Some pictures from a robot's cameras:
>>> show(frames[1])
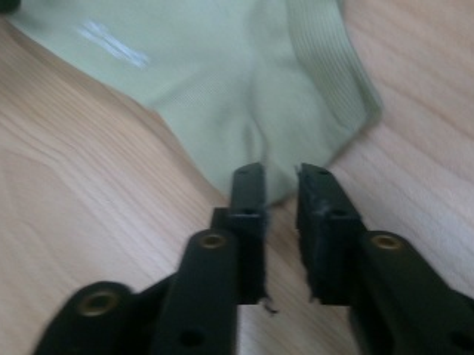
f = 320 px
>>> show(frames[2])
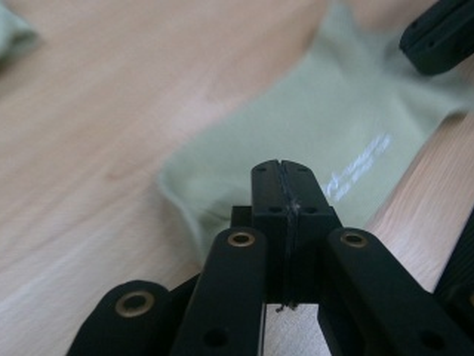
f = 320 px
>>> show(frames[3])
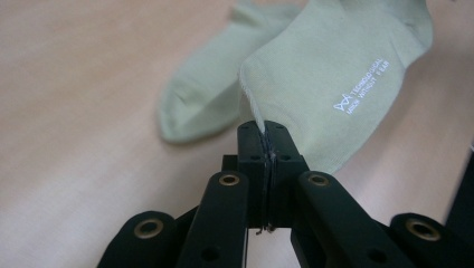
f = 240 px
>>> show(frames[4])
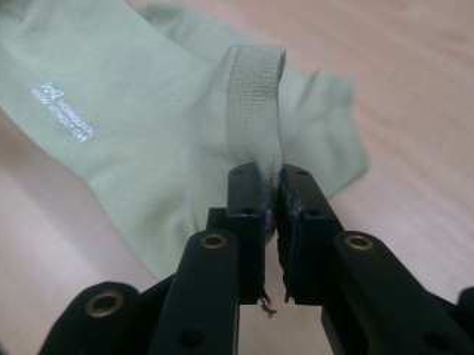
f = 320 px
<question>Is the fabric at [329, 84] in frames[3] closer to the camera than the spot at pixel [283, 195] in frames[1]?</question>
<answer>nope</answer>
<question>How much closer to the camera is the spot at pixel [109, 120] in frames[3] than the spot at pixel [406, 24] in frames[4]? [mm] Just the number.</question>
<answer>52</answer>
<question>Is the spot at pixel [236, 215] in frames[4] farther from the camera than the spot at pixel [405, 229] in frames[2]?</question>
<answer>nope</answer>
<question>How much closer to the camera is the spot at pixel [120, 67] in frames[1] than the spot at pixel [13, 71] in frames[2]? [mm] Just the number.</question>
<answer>29</answer>
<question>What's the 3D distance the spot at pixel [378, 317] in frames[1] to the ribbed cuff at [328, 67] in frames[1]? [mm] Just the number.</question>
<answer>79</answer>
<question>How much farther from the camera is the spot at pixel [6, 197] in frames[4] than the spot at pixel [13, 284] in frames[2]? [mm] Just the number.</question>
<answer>88</answer>
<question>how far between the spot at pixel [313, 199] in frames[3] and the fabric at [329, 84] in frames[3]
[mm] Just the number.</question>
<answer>79</answer>
